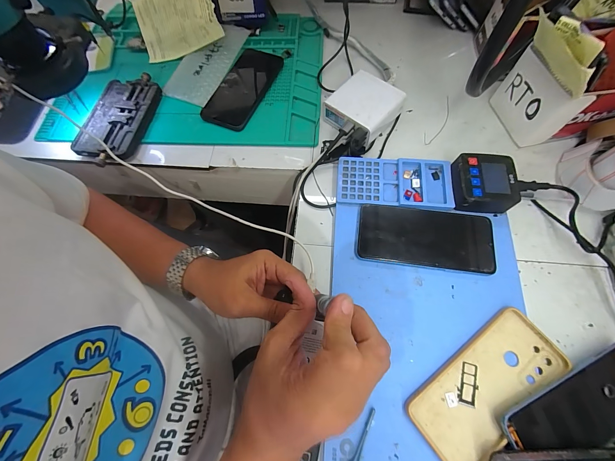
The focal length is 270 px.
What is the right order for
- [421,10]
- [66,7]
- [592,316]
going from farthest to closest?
1. [421,10]
2. [66,7]
3. [592,316]

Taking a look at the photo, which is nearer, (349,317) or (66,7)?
(349,317)

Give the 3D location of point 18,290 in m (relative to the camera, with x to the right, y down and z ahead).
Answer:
(-0.191, 0.039, 0.179)

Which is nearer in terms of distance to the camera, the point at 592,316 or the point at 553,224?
the point at 592,316

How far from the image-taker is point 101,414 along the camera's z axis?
0.798ft

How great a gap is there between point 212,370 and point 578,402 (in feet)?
1.326

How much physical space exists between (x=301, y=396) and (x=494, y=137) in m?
0.455

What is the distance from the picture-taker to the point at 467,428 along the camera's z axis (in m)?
0.270

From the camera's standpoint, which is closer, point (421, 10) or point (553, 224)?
point (553, 224)

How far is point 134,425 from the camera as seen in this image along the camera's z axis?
0.250m

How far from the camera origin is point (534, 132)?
1.246 feet

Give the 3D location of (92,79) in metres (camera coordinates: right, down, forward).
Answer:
(-0.365, -0.257, 0.462)

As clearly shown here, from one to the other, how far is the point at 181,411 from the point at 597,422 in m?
0.418

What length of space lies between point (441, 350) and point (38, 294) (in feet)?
1.186

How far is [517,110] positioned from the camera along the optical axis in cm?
38.7

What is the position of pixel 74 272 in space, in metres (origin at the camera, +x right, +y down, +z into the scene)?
(-0.191, 0.034, 0.223)

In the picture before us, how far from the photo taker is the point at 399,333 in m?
0.306

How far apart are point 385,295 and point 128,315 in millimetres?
276

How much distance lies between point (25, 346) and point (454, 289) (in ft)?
1.261

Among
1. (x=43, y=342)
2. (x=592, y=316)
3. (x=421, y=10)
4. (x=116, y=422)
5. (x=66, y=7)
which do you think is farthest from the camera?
(x=421, y=10)

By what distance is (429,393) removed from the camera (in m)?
0.281

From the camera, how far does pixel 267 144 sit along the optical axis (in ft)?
1.358

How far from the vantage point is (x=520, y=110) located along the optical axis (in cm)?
38.3
